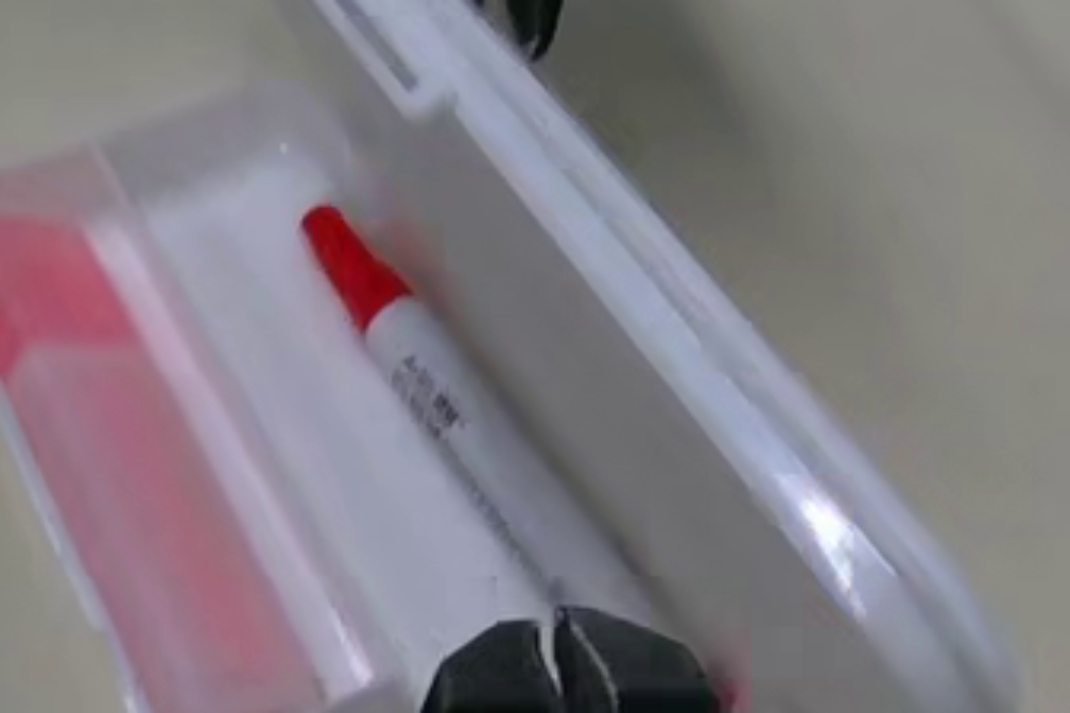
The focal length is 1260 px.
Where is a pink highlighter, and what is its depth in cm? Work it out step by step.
Pixel: (214, 654)
Endpoints: (55, 507), (195, 439)
Apparent size = √((195 − 55)² + (507 − 439)²) = 156 px
True size ≈ 2.8 cm
Depth = focal length × true size / apparent size = 1260 × 2.8 / 156 = 22.6 cm
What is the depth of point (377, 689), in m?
0.205
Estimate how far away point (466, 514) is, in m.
0.224
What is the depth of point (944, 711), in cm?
10.4
